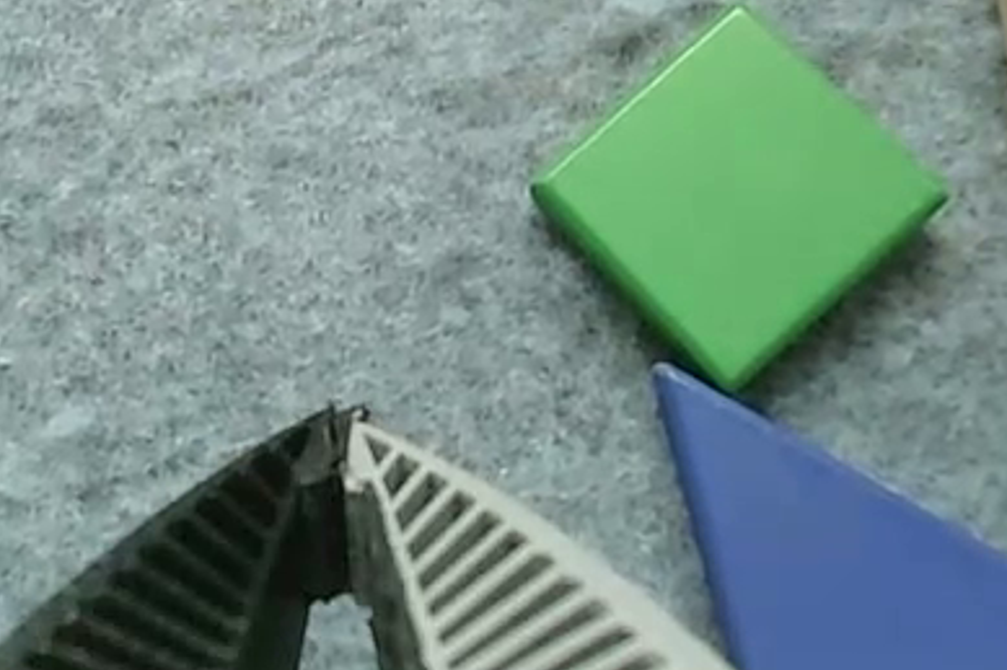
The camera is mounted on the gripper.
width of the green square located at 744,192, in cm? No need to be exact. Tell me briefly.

roughly 4 centimeters

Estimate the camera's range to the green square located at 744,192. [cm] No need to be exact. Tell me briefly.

14 centimeters from the camera.

